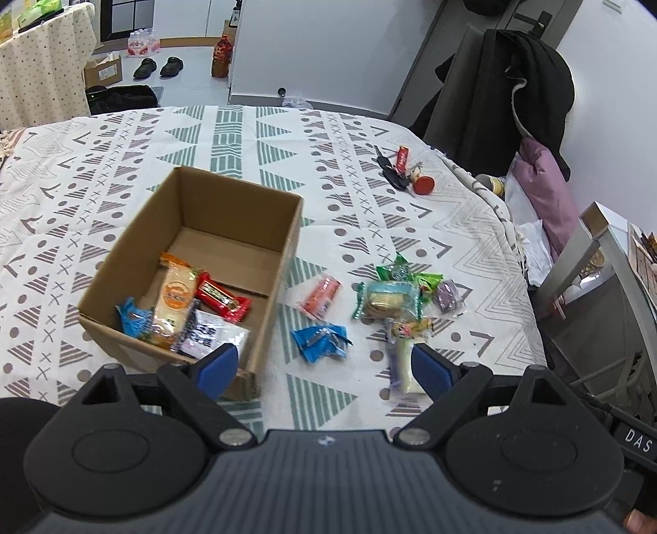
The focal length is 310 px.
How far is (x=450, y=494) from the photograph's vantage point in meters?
0.041

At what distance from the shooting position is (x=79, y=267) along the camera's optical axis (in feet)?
0.969

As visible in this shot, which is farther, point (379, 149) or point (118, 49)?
point (118, 49)

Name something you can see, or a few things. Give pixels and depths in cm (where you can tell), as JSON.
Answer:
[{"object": "open brown cardboard box", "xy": [193, 263]}, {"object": "patterned tabletop", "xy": [370, 173], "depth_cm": 54.3}, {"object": "blue foil packet", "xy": [320, 342], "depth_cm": 31.1}]

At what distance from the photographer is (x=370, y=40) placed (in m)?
1.222

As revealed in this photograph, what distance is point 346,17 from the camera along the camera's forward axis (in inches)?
43.19

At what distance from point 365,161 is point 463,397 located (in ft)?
1.808

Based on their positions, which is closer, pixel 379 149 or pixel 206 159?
pixel 206 159

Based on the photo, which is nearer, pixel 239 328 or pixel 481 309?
pixel 239 328

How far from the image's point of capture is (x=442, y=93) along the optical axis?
2.107 feet

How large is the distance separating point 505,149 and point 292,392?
0.782 metres

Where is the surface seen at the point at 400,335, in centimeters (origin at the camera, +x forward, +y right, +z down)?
(31.6, 8.1, 6.6)

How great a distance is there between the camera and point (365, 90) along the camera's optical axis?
148.5 centimetres

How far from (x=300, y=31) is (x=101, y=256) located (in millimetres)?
1447

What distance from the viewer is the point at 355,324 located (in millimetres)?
359

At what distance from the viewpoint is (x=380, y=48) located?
1.264 m

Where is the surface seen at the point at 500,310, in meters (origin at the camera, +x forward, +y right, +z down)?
(0.417, 0.273, 0.057)

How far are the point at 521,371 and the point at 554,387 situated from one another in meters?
0.376
